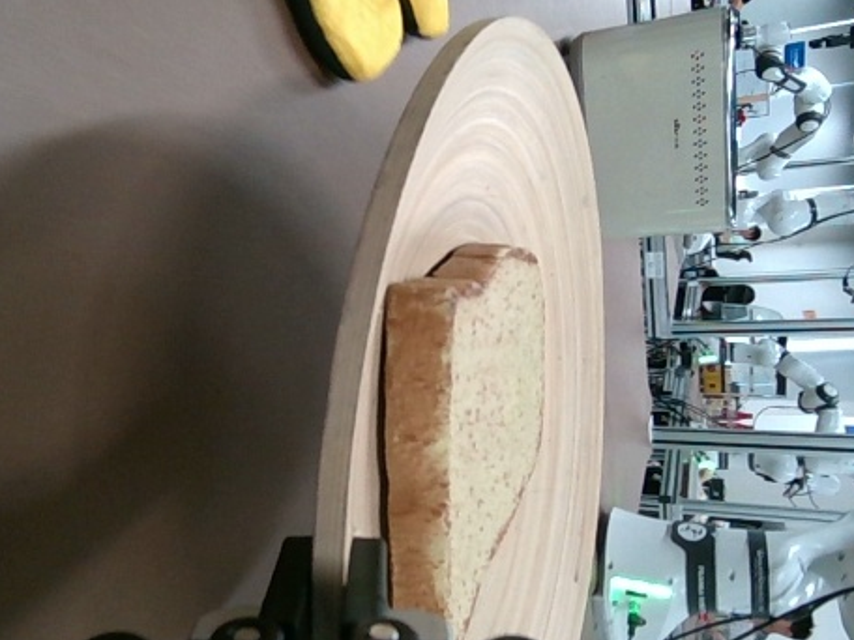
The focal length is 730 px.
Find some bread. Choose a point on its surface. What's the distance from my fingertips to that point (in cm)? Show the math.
Where the fingertips would meet: pixel (331, 607), depth ≈ 16.4 cm
Bread: pixel (465, 326), depth ≈ 19.6 cm
Forward = object depth − fingertip depth = 19.6 − 16.4 = 3.2 cm
Right of the fingertips ≈ 3.4 cm
Down from the fingertips ≈ -6.4 cm
Straight-line distance = √(forward² + right² + down²) = √(3.2² + 3.4² + (-6.4)²) = 7.9 cm
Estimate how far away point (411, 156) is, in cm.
17.3
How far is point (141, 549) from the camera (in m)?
0.236
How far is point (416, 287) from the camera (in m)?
0.187
